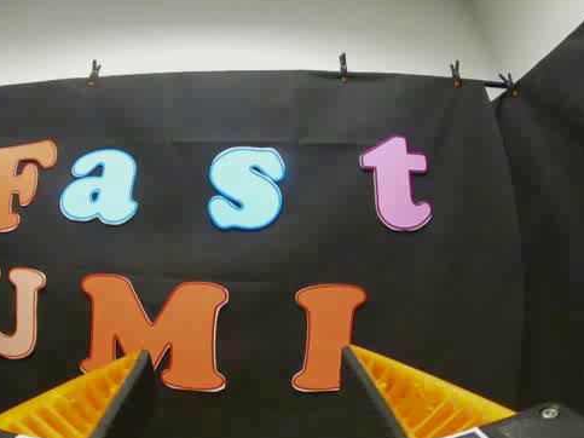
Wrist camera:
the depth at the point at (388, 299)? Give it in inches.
Estimated at 36.2 inches.
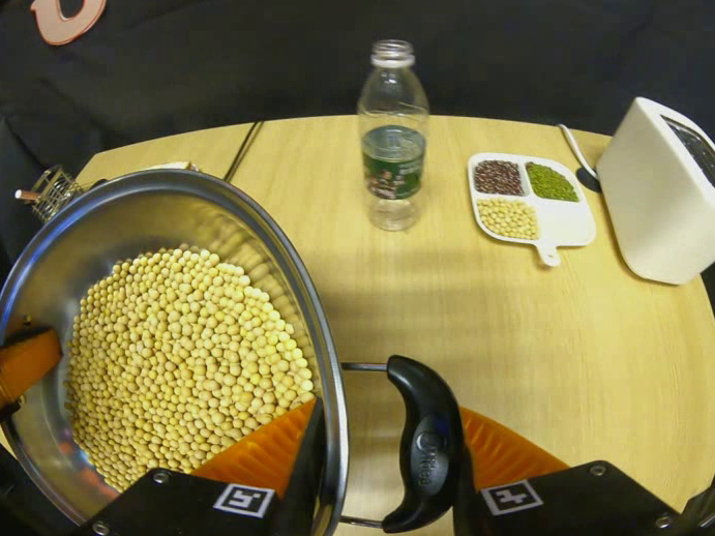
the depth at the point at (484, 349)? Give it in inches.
Estimated at 10.8 inches.
